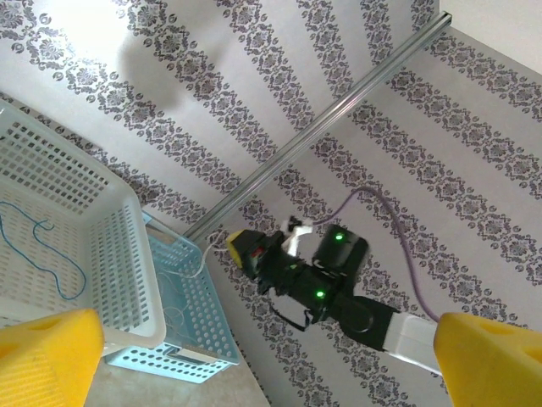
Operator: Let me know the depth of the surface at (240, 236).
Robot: Roughly 53.9 cm
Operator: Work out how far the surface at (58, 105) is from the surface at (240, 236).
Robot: Roughly 36.0 cm
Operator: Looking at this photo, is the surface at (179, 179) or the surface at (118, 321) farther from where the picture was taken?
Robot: The surface at (179, 179)
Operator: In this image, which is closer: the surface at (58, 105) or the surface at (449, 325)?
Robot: The surface at (449, 325)
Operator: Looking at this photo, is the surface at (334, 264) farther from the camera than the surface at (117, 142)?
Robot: No
